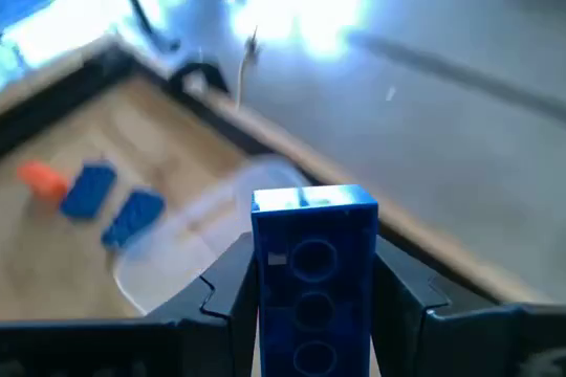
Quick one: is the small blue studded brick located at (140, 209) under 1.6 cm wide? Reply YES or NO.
NO.
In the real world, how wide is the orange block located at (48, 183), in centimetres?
~3.1 cm.
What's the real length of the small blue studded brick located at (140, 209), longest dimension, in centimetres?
~6.2 cm.
